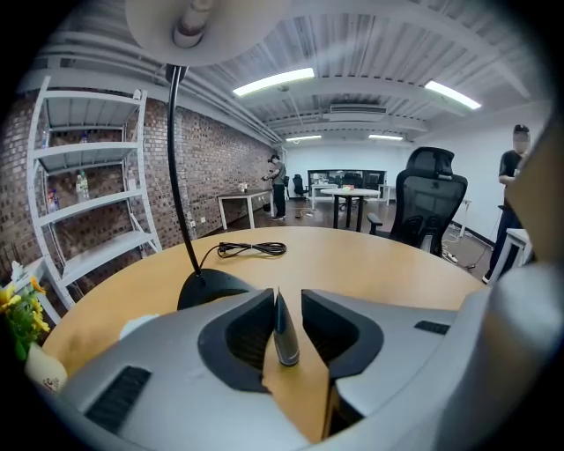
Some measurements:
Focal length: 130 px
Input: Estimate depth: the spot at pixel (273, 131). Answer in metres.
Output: 4.08 metres
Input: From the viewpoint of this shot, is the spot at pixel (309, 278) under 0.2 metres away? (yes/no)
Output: No
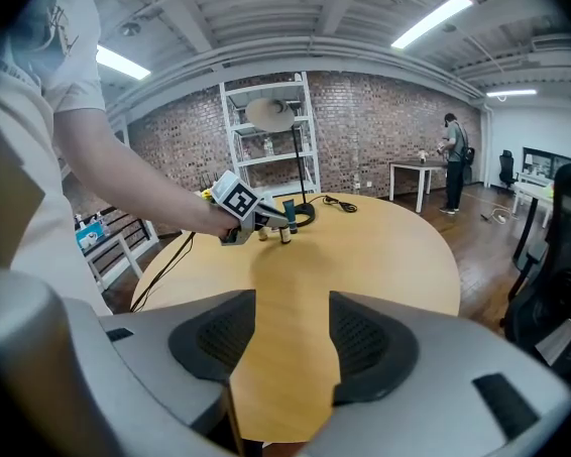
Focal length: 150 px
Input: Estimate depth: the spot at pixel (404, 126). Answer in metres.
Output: 2.01 metres
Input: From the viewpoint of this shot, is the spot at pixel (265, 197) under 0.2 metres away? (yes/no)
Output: No
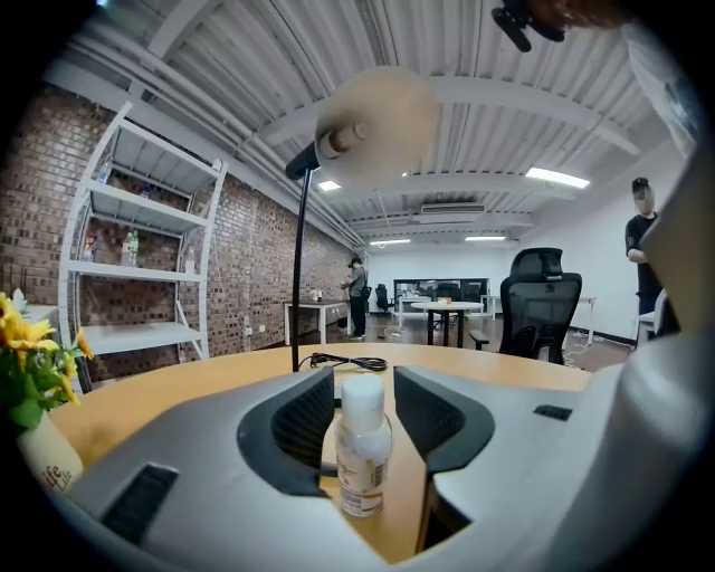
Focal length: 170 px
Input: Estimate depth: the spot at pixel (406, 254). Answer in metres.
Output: 4.89 metres
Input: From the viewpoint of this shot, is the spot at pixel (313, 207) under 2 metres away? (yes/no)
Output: No
